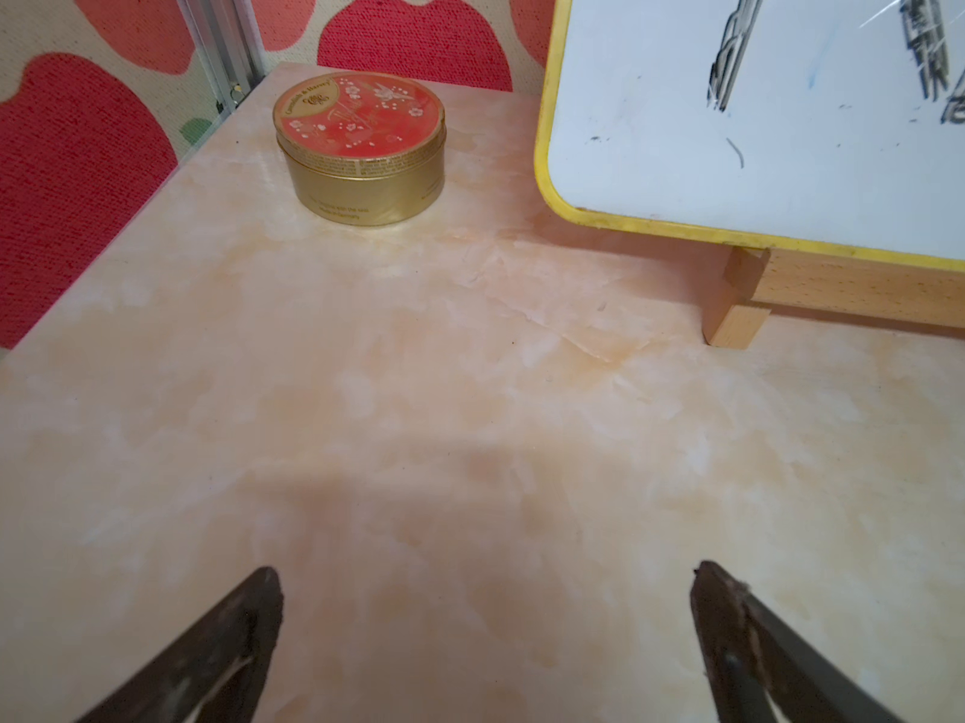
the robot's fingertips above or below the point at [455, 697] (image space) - Above
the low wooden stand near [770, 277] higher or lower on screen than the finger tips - Higher
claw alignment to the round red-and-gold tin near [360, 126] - 6.7 cm left / 9.3 cm up
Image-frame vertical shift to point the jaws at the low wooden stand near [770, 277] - Up
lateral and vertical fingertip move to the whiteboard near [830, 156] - 13.8 cm right / 8.2 cm up
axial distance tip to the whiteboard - 11.3 cm
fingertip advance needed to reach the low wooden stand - 9.4 cm
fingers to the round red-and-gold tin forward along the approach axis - 19.5 cm
